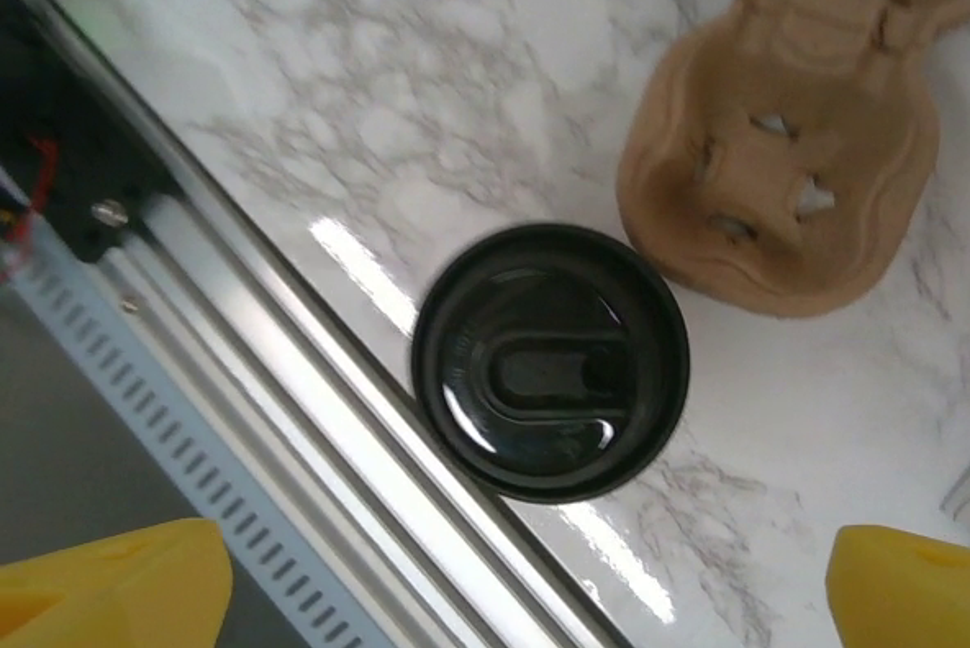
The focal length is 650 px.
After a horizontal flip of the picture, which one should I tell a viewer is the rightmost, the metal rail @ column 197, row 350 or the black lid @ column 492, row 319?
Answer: the metal rail
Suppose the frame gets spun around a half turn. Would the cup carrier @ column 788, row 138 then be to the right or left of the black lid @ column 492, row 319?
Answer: left
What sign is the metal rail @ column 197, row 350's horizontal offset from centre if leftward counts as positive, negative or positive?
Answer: positive
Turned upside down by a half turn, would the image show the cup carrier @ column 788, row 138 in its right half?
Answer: no
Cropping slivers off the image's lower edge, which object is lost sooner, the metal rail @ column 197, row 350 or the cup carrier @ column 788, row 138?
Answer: the metal rail
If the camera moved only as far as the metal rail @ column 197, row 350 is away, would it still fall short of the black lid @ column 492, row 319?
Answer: no
